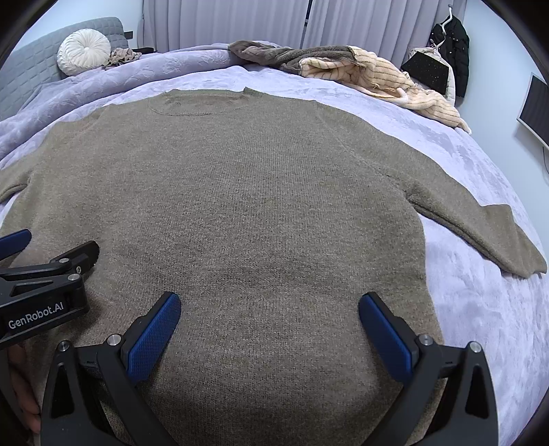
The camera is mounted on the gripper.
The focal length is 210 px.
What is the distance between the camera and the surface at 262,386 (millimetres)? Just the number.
66

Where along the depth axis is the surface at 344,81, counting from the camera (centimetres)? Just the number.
43.7

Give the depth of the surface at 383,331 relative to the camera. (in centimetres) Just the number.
7.1

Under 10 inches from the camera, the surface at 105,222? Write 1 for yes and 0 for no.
1

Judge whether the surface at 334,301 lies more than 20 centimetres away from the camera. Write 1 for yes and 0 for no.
0

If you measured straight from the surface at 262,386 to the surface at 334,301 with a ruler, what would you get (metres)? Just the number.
0.051

